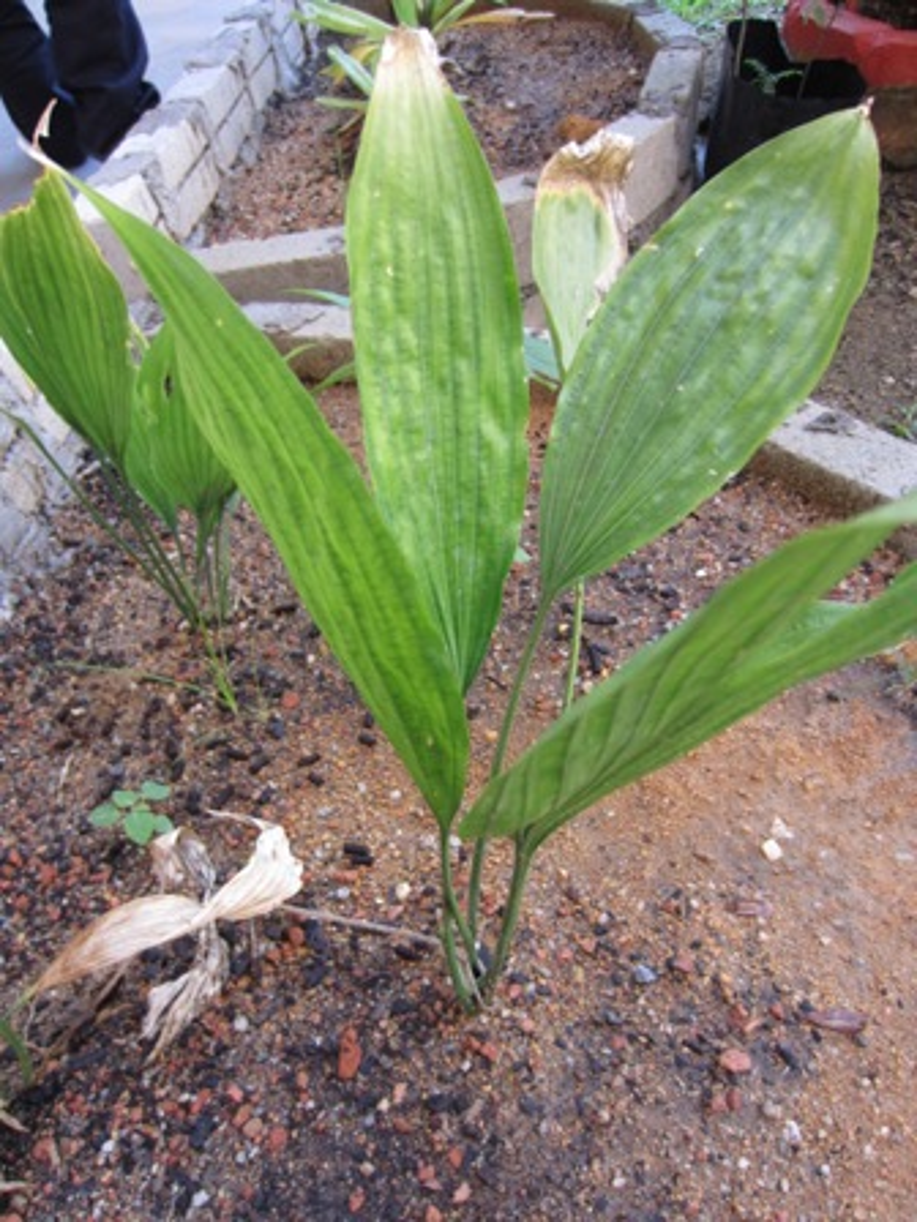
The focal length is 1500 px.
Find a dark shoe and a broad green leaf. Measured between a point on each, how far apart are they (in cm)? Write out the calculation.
Dark shoe: at (126, 124), depth ≈ 229.6 cm
Broad green leaf: at (435, 342), depth ≈ 84.2 cm
Difference in the image plane ≈ 77.4 cm
Depth difference = 229.6 − 84.2 = 145.4 cm
Distance = √(difference in the image plane² + depth difference²) = √(77.4² + 145.4²) = 164.7 cm
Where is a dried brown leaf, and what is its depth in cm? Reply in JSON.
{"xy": [178, 915], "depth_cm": 86.1}
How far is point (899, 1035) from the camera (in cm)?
102.6
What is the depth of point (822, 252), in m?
0.824
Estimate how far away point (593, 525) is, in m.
0.860
